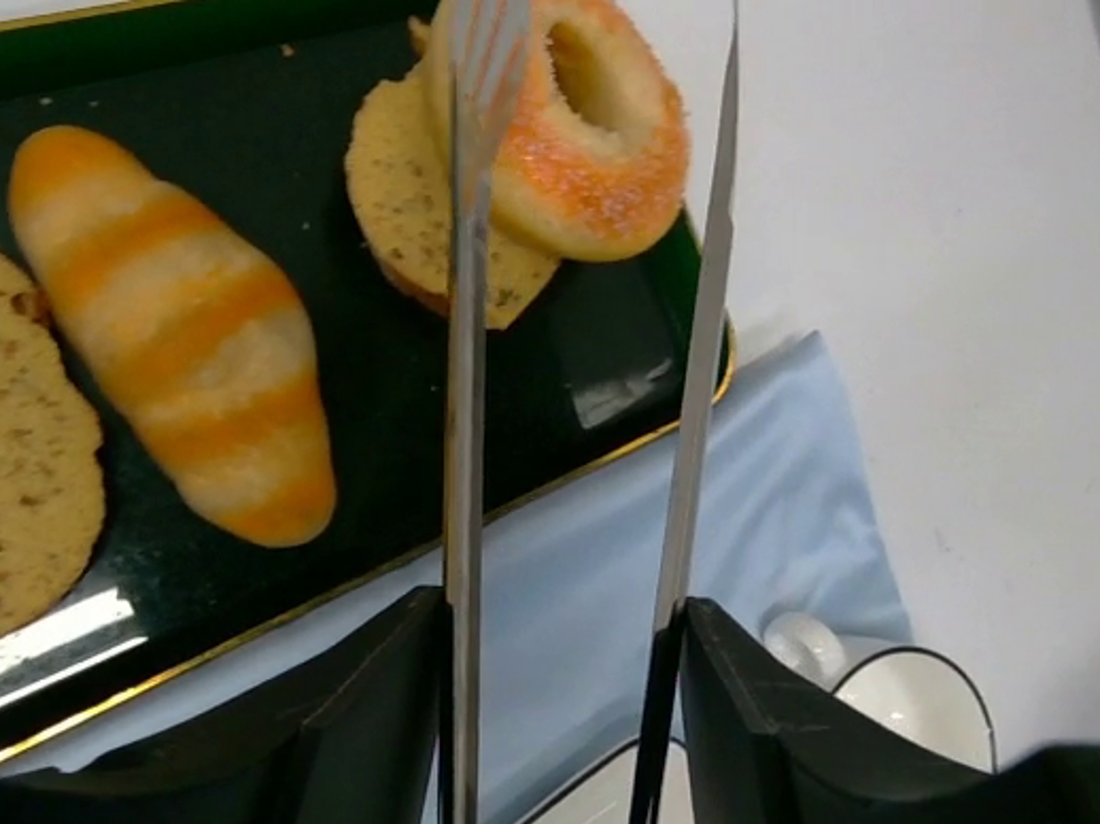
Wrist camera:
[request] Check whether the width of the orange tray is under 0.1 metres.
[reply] No orange tray in view
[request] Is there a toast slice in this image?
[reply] Yep
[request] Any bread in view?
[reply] Yep
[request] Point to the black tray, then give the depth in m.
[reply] (616, 372), 0.33 metres
